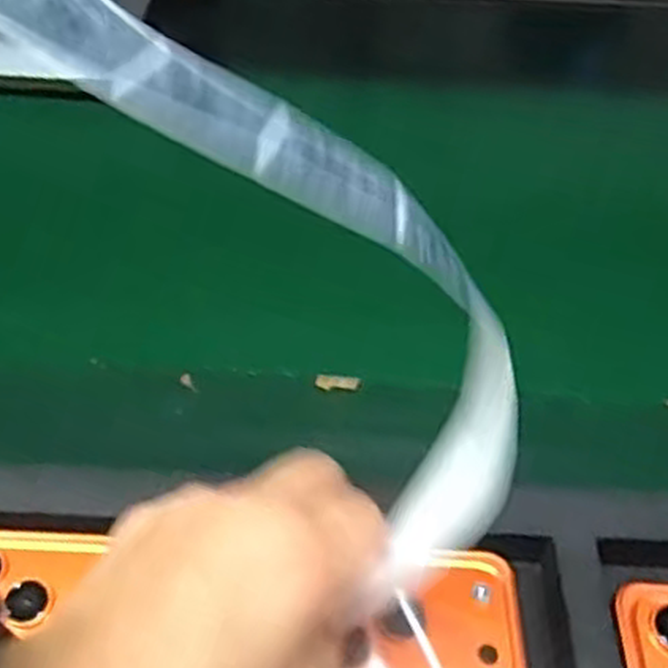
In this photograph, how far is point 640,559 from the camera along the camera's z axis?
32.9 cm

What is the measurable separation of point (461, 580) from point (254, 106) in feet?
0.59

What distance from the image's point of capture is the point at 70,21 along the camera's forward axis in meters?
0.21

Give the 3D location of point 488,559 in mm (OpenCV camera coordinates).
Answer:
(53, 79, 324)

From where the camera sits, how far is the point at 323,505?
256 mm

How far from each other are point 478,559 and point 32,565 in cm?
15.7

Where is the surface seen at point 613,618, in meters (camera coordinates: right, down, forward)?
(0.093, 0.095, 0.314)

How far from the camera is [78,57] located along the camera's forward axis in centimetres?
20.6

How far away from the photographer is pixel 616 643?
31.0cm

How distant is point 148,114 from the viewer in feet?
0.67

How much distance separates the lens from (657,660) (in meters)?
0.31

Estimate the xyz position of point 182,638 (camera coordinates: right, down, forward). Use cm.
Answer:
(-3.8, 7.5, 22.6)

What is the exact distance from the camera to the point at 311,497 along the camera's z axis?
10.13 inches

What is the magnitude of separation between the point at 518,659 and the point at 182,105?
0.688ft

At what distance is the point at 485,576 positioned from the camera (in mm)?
319
